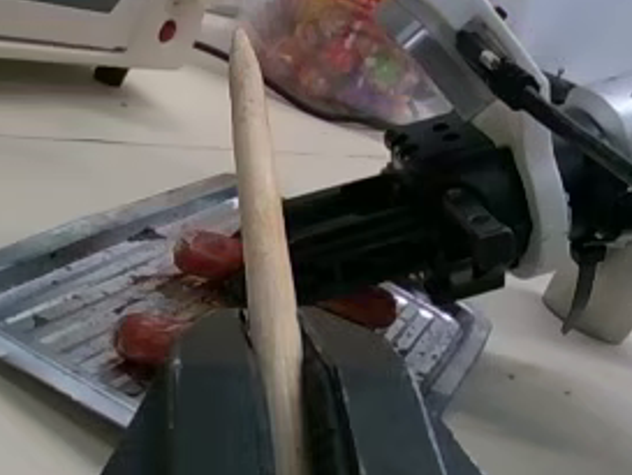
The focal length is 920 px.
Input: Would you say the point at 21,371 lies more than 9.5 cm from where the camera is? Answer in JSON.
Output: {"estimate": true}
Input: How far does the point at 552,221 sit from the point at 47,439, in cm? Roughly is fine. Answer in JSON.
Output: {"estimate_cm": 18}
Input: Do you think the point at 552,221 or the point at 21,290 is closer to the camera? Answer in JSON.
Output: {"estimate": "point at 21,290"}
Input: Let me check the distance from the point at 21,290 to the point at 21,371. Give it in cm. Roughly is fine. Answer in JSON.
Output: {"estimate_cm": 4}
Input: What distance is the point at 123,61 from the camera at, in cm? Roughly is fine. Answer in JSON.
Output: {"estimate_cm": 46}
